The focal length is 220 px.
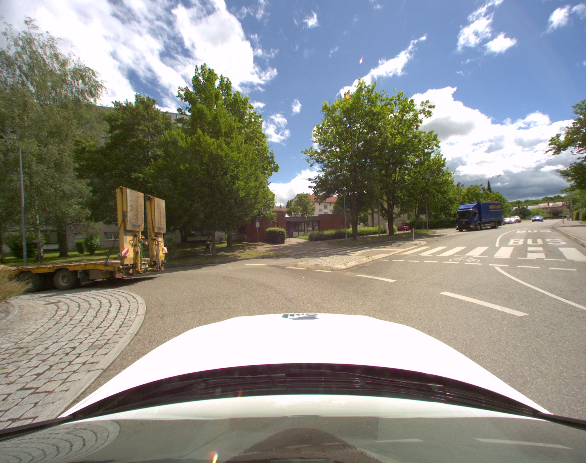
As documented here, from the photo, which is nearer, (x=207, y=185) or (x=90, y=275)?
(x=90, y=275)

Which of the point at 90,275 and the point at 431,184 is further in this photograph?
the point at 431,184

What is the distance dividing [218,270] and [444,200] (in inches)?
2134

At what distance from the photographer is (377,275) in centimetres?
727

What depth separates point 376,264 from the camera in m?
9.54

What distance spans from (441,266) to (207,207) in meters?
12.6

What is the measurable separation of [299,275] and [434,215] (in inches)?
2383

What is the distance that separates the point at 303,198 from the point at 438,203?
102ft

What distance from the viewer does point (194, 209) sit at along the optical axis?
13492 mm

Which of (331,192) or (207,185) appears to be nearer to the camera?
(207,185)

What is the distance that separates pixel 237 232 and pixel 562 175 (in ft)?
159

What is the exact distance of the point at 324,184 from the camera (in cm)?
2188

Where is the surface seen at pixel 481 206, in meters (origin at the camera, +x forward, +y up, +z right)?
(31.26, 3.39, 26.24)

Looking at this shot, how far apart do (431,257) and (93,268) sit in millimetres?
13511

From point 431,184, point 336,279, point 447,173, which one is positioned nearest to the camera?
point 336,279

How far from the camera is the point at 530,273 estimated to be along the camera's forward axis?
6133 millimetres

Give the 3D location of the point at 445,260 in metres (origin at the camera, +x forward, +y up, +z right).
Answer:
(9.09, -1.24, 6.14)

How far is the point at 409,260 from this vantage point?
9.86 metres

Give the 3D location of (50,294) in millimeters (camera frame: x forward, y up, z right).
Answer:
(7116, -2075, -7989)

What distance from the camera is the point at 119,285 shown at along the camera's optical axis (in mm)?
8145

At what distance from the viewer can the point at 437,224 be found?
147 feet

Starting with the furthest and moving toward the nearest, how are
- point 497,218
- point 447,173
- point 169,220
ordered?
point 497,218 → point 447,173 → point 169,220

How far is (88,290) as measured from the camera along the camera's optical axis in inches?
293
